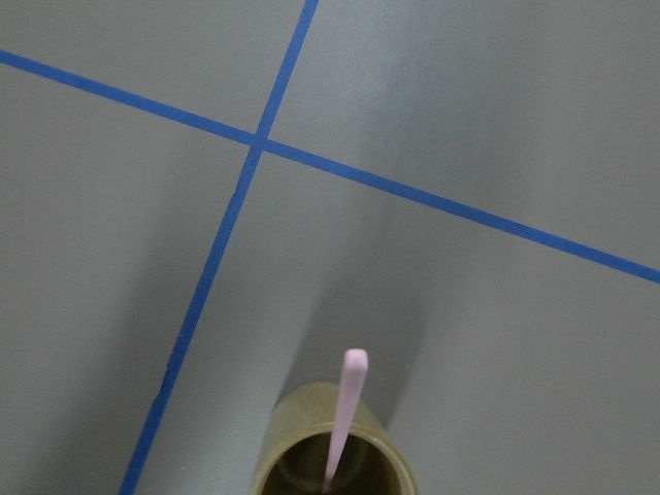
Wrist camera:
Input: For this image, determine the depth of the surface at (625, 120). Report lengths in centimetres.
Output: The camera is 39.7 centimetres from the surface at (625, 120).
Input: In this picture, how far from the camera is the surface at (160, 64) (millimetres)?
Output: Roughly 381 millimetres from the viewpoint.
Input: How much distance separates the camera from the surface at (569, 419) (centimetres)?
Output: 36.2 centimetres from the camera.
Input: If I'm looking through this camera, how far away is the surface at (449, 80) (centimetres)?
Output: 39.3 centimetres, roughly.
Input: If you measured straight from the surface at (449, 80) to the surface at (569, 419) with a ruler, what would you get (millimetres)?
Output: About 282 millimetres apart.
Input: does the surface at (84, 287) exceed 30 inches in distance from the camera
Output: no
